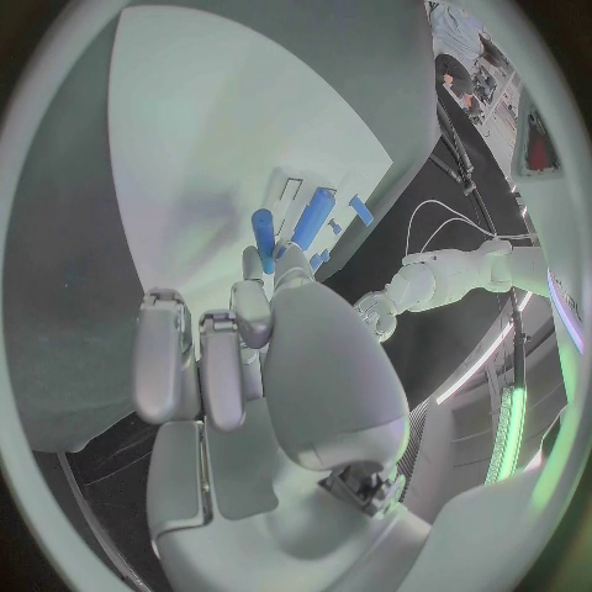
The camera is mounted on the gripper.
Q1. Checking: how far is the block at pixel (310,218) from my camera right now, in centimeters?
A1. 16.0 cm.

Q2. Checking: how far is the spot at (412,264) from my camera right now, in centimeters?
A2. 33.0 cm.

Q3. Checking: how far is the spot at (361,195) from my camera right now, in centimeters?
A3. 26.6 cm.

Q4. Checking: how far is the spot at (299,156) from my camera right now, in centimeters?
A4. 12.1 cm.

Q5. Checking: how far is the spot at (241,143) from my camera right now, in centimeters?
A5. 8.4 cm.

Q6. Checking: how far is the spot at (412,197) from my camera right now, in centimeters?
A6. 51.7 cm.

